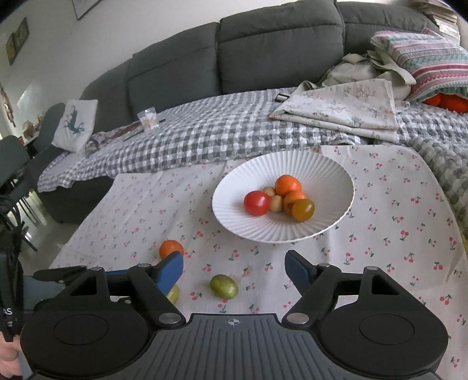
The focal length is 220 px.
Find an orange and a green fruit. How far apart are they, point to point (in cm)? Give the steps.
Orange: pixel (286, 184), depth ≈ 32.7 cm
Green fruit: pixel (225, 288), depth ≈ 23.7 cm
Offset across the image ≈ 15.6 cm
Depth offset = 32.7 − 23.7 = 9.0 cm
Distance = √(offset across the image² + depth offset²) = √(15.6² + 9.0²) = 18.0 cm
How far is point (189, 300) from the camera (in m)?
0.257
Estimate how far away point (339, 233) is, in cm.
27.2
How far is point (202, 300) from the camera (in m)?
0.253
